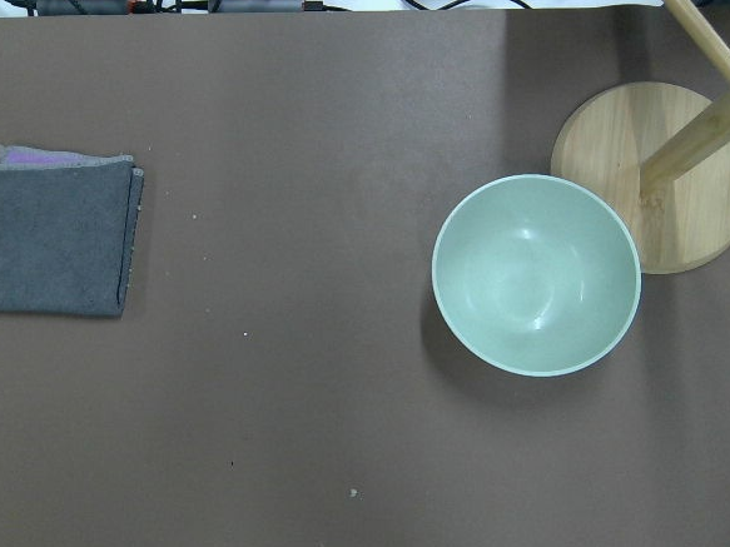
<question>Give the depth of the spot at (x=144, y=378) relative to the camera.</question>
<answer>approx. 43.1 cm</answer>
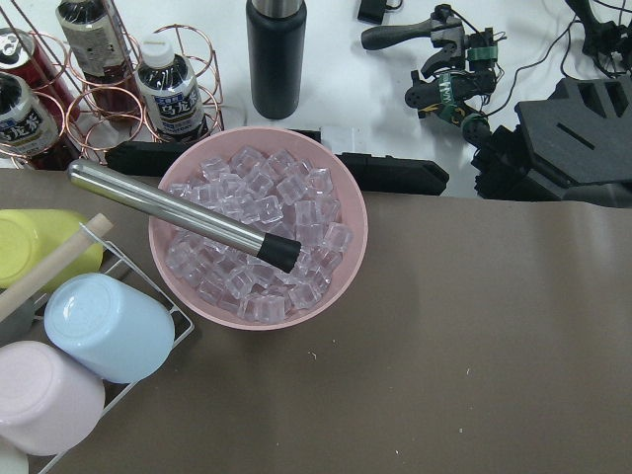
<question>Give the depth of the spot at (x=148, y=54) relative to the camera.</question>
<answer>approx. 44.9 cm</answer>
